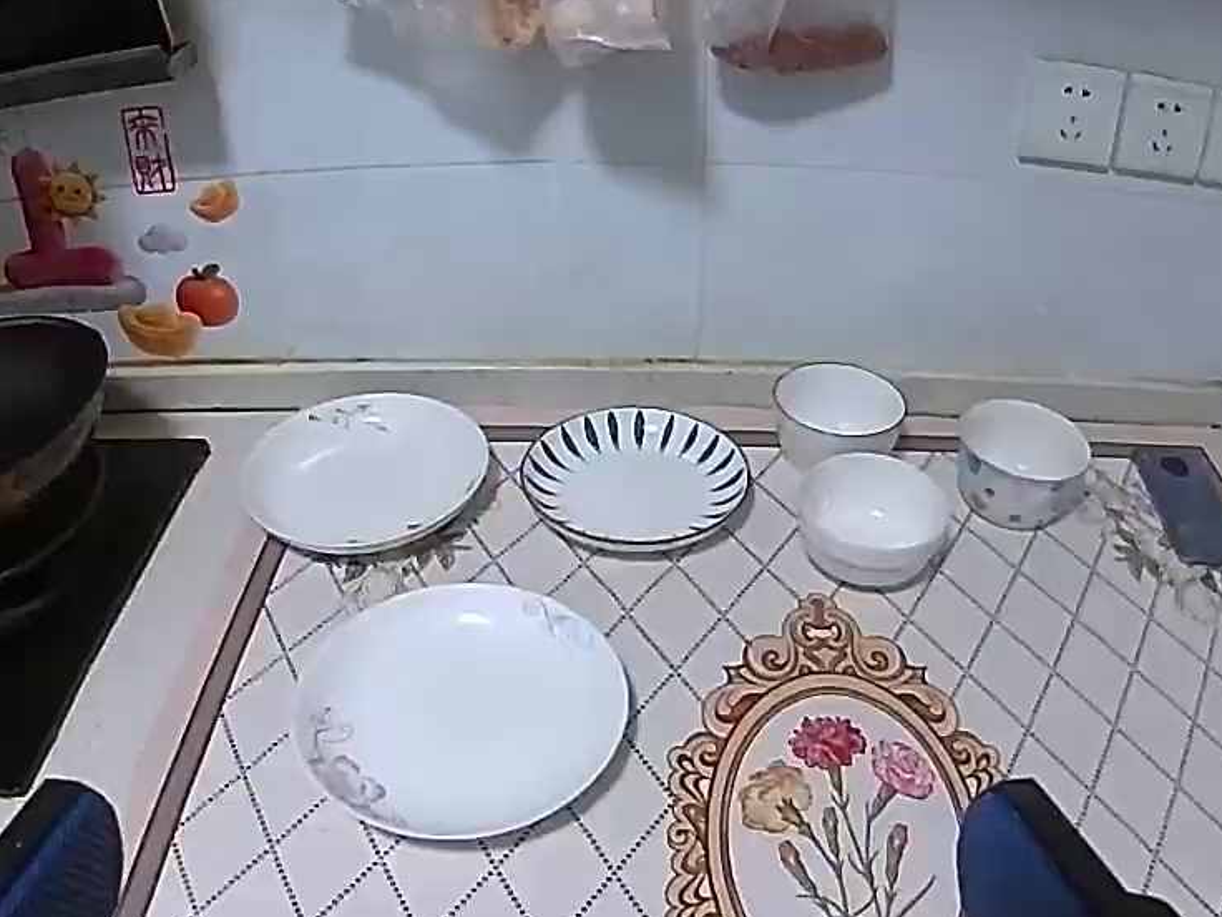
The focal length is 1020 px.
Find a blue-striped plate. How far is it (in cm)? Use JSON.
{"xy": [635, 477], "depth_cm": 86.3}
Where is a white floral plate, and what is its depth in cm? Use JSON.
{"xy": [366, 469], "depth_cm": 89.1}
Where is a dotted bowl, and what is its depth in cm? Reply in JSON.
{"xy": [1025, 460], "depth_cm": 79.9}
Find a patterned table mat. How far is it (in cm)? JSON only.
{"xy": [1113, 688], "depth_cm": 64.5}
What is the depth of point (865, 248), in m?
0.840
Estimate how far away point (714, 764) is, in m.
0.626
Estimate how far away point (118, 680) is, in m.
0.698
